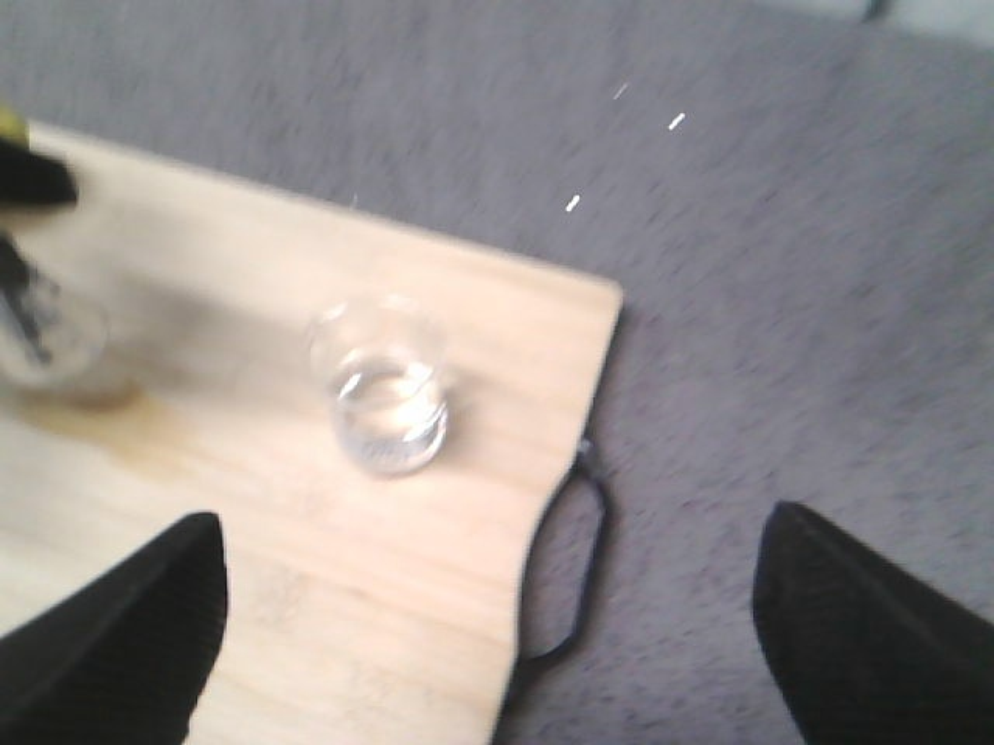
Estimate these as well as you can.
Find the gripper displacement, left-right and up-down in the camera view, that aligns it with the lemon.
left: 21.9 centimeters; up: 4.9 centimeters
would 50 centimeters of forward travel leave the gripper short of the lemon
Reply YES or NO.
NO
